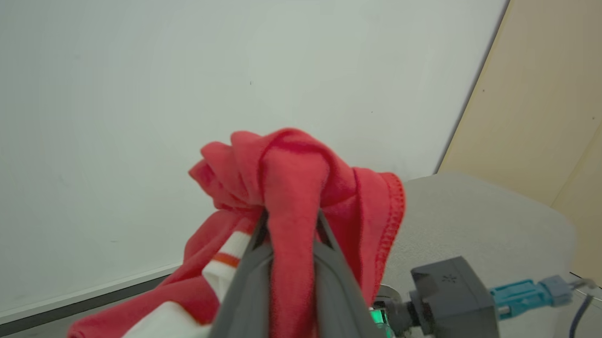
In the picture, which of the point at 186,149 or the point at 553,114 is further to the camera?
the point at 553,114

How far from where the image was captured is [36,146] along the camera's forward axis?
1.492 feet

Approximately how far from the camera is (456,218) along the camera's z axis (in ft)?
2.461

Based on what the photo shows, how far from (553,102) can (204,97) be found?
4.644 feet

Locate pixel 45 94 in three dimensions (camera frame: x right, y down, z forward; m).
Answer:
(-0.457, -0.135, 0.443)

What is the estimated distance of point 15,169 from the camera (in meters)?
0.442

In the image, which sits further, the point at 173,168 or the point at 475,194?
the point at 475,194

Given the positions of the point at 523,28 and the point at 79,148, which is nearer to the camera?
the point at 79,148

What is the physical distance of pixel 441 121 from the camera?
152.0cm

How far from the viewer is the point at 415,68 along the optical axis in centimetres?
116.4

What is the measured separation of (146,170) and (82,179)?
0.411 ft

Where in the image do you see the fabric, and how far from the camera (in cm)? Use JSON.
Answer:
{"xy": [285, 166], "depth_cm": 9.1}

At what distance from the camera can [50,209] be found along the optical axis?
19.56 inches

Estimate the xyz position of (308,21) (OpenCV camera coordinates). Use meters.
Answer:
(0.021, -0.402, 0.753)

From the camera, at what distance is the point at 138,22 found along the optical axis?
50.5 cm

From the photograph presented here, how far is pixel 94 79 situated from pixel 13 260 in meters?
0.410

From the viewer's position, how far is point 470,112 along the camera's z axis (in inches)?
57.01

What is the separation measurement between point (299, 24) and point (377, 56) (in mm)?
371

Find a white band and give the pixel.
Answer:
(225, 251)
